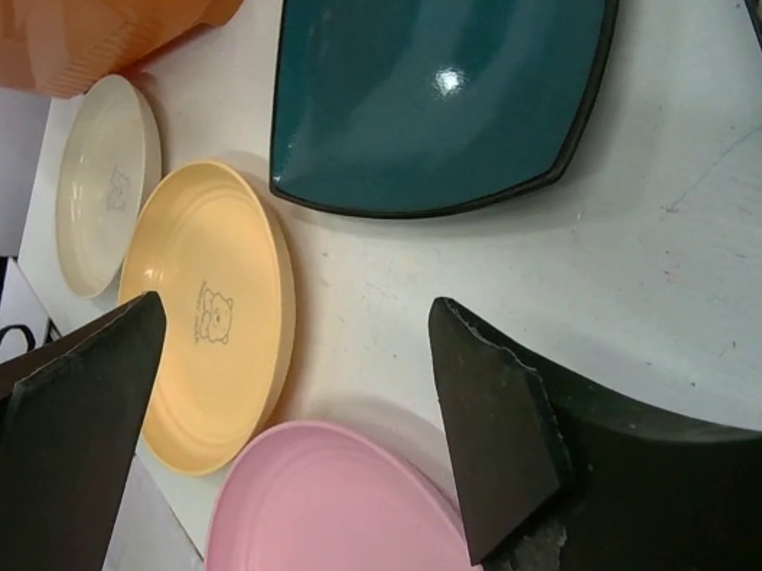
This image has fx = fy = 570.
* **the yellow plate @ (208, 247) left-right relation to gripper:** left
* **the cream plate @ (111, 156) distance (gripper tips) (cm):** 43.6
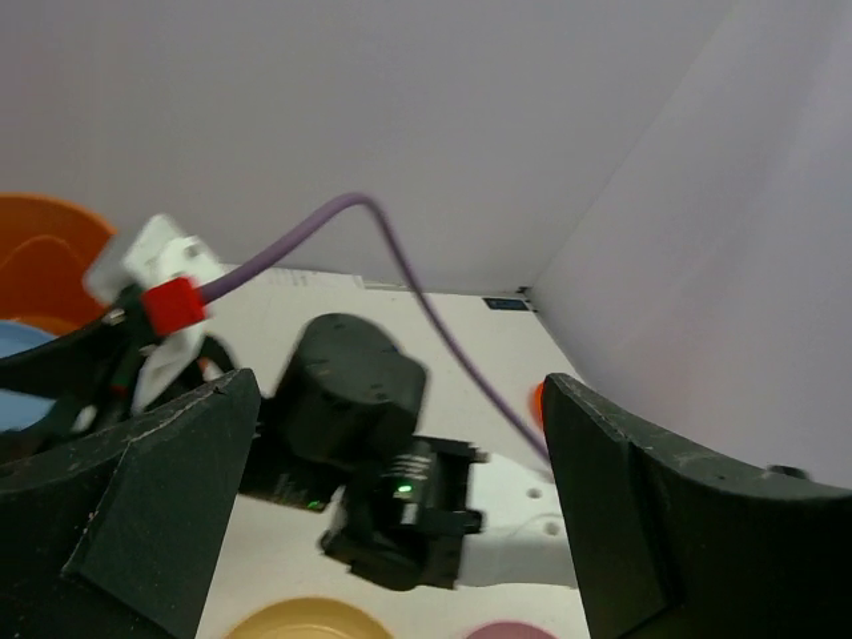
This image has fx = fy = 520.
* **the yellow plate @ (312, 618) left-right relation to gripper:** left
